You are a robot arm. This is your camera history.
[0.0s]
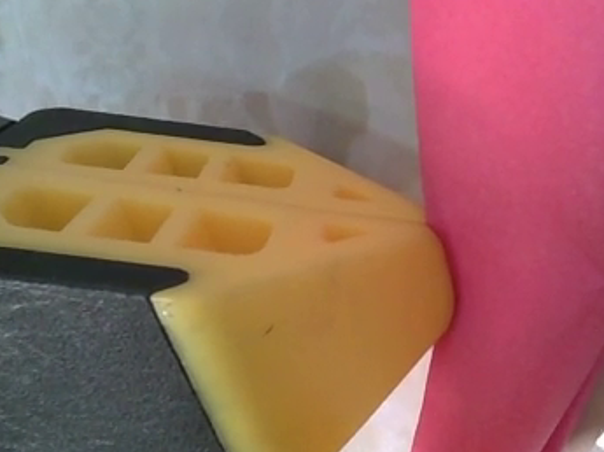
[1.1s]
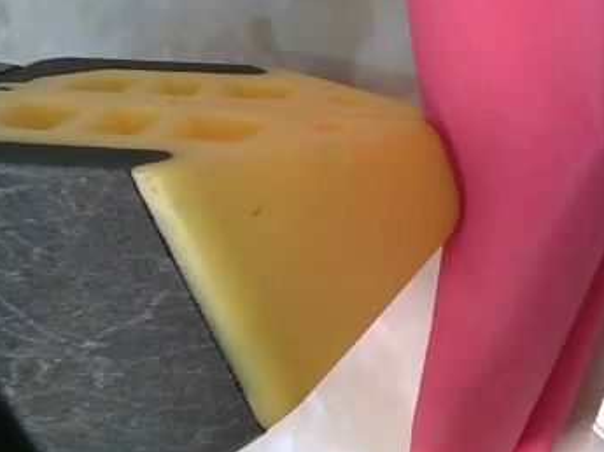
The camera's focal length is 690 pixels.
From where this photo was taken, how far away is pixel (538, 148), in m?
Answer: Close to 0.083 m.
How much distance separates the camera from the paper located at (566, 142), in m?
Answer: Estimated at 0.080 m.
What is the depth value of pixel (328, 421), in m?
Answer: Pixel (328, 421) sits about 0.150 m away.
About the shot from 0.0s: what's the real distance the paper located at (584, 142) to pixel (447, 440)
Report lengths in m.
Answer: Straight line: 0.052 m.
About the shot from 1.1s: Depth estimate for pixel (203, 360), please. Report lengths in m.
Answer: That's 0.077 m.
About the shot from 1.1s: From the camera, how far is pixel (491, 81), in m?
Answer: Somewhere near 0.085 m.
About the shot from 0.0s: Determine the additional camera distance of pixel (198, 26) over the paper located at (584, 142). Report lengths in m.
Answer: About 0.090 m.
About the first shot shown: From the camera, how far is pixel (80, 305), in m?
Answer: Roughly 0.071 m.
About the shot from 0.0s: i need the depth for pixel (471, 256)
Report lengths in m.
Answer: Approximately 0.090 m.
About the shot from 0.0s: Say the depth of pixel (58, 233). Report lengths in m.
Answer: Somewhere near 0.079 m.
